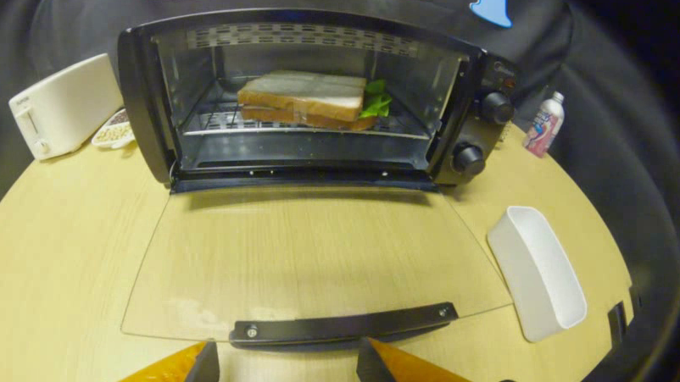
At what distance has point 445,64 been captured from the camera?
0.236 meters

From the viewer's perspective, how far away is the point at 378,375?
94mm

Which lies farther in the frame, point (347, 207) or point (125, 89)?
point (347, 207)

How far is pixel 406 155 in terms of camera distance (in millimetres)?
299

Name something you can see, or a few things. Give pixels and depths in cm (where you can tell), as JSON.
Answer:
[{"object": "white rectangular tray", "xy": [538, 273]}, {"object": "white toaster", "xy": [64, 107]}, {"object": "wire rack", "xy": [225, 122]}, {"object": "toaster oven", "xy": [301, 103], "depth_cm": 22.6}, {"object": "light wooden table", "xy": [55, 260], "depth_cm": 15.8}, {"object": "small bottle", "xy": [544, 123]}]

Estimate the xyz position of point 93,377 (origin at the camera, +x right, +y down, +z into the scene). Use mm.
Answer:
(-167, 141, 88)

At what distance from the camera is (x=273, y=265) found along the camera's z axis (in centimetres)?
20.9

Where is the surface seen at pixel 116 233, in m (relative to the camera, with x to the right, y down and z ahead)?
(-0.215, 0.038, 0.204)

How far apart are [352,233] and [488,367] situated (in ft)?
0.606

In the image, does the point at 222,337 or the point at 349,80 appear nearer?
the point at 222,337

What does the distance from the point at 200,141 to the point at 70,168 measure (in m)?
0.260

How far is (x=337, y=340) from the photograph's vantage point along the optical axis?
154mm

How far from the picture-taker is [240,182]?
245 mm

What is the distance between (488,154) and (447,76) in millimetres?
105

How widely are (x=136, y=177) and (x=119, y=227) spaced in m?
0.091

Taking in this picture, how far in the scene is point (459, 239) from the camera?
26.9 centimetres

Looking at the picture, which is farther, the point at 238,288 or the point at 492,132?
the point at 492,132

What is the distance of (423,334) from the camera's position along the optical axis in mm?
174
